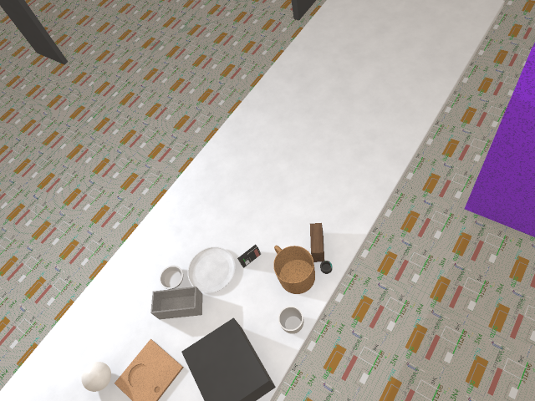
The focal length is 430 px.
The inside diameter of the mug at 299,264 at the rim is 9 cm.
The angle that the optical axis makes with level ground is 57 degrees.
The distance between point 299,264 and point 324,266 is 6 cm.
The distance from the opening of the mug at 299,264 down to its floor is 8 cm.
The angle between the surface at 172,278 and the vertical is 90 degrees.
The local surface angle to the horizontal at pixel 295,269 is 0 degrees.
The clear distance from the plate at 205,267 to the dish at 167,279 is 1 cm.
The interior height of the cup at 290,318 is 5 cm.
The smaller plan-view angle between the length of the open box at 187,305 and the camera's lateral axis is 3 degrees.
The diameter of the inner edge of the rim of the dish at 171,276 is 6 cm.
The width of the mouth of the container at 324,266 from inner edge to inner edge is 2 cm.
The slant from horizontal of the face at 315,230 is 0 degrees.
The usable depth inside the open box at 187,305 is 5 cm.
